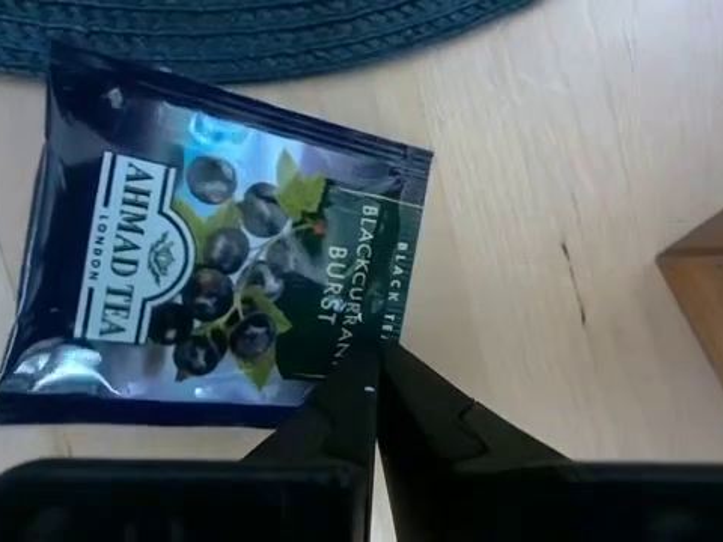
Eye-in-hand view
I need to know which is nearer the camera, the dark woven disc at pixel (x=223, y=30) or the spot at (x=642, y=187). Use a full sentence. Between the dark woven disc at pixel (x=223, y=30) and the spot at (x=642, y=187), the one more in the foreground is the dark woven disc at pixel (x=223, y=30).
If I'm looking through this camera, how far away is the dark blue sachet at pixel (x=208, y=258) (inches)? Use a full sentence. Seen from the camera, the dark blue sachet at pixel (x=208, y=258) lies at a depth of 3.4 inches.
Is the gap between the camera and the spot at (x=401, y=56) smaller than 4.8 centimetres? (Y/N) N
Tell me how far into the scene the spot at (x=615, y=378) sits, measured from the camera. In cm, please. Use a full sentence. The camera is separated from the spot at (x=615, y=378) by 10.9 centimetres.
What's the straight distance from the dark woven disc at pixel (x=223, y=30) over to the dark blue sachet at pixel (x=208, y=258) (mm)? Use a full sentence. The dark woven disc at pixel (x=223, y=30) and the dark blue sachet at pixel (x=208, y=258) sit about 45 millimetres from each other.
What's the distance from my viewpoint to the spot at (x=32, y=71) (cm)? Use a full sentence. Along the camera's viewing axis, the spot at (x=32, y=71) is 8.7 centimetres out.
